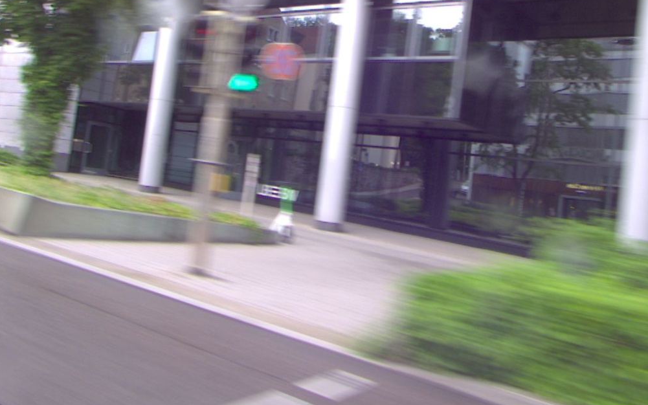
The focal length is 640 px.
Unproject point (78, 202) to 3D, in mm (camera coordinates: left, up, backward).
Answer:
(3437, 19, -9227)

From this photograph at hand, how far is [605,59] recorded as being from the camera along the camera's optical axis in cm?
1531

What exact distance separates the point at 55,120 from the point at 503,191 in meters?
11.0

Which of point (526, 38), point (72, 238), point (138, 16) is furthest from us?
point (526, 38)

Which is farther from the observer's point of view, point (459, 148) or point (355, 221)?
point (355, 221)

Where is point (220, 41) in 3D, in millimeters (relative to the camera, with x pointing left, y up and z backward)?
(1180, 1785, -7338)

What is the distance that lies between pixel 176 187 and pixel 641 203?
695 inches

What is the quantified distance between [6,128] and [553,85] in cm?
2076

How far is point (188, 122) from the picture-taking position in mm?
24734

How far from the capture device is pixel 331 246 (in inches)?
536

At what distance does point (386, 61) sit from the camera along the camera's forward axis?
16.4 meters

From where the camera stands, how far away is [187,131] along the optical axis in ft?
82.0

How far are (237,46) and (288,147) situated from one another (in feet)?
47.6

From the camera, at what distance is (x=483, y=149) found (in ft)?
56.3

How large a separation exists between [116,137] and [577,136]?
1928 cm

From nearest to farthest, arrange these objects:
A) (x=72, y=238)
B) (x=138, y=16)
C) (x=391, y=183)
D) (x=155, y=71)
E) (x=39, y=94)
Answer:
1. (x=72, y=238)
2. (x=39, y=94)
3. (x=138, y=16)
4. (x=391, y=183)
5. (x=155, y=71)

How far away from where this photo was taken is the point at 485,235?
1708 centimetres

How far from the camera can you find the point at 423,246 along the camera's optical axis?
52.6 ft

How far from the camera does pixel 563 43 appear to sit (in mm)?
15962

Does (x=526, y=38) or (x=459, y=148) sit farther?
(x=459, y=148)

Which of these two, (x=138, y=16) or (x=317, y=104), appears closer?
(x=138, y=16)

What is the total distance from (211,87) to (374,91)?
10.1 m

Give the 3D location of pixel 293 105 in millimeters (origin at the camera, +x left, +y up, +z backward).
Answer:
(860, 2710, -18409)
